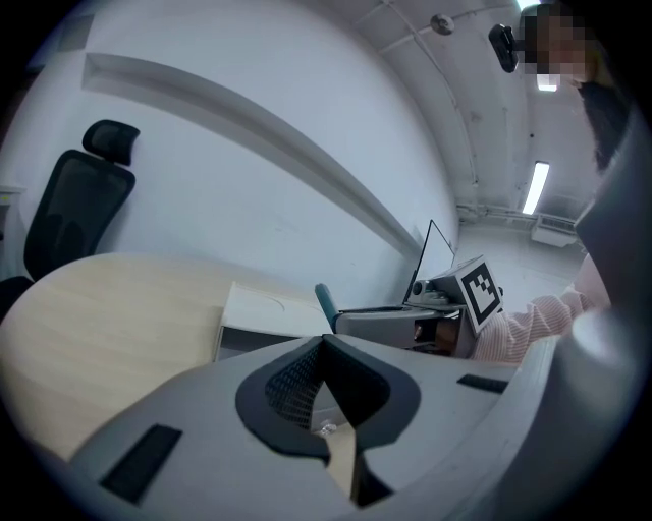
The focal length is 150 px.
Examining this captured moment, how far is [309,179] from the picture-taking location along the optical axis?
2.941 feet

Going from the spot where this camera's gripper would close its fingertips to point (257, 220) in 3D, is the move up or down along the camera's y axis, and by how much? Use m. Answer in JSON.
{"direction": "up", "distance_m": 0.260}

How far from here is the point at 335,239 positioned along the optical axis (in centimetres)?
111.4

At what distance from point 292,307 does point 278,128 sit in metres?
0.874

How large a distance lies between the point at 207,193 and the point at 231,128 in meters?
0.373

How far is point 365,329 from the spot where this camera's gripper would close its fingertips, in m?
0.039

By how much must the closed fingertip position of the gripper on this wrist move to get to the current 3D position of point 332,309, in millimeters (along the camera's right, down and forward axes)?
(-1, -2, 37)

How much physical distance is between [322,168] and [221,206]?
25.29 inches

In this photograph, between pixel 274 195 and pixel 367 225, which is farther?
pixel 367 225

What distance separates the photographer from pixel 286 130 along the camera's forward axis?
2.144ft

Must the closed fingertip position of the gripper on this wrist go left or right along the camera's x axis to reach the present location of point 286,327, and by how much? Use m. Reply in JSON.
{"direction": "left", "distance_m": 0.073}

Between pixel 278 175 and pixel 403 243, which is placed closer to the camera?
pixel 278 175

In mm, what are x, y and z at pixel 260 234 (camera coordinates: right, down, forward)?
(-359, -131, 808)

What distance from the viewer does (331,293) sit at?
120.5 centimetres

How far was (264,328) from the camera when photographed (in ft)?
0.699

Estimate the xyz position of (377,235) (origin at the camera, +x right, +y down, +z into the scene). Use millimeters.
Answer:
(490, -212, 1385)

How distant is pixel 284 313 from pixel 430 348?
247 mm

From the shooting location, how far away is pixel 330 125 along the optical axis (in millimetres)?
731

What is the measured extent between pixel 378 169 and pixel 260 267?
1.067 m

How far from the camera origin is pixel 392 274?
1.695m

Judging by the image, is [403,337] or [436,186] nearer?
[403,337]

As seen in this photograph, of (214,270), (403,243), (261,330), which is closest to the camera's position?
(261,330)

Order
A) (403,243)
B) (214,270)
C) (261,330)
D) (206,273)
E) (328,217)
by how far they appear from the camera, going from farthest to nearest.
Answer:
1. (403,243)
2. (328,217)
3. (214,270)
4. (206,273)
5. (261,330)

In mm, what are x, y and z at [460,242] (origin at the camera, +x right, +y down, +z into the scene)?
(3403, -388, 3101)

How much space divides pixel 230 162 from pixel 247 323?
2.666 ft

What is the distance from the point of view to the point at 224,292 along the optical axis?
0.422m

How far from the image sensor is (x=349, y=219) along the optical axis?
1.152 metres
